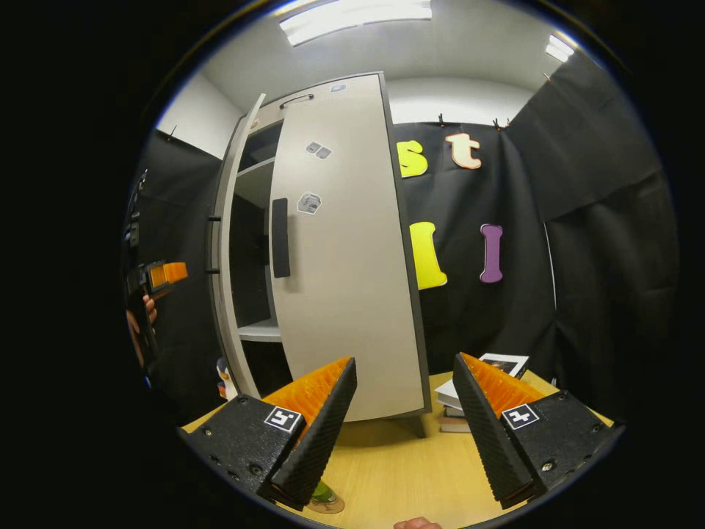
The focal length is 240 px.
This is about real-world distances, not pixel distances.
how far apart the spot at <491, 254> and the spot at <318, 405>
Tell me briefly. Estimated: 1.358 m.
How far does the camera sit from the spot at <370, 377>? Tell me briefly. 0.394 m from the camera.
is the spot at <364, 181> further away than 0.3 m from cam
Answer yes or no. yes
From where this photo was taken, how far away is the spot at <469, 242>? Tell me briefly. Maybe 1.200 m.
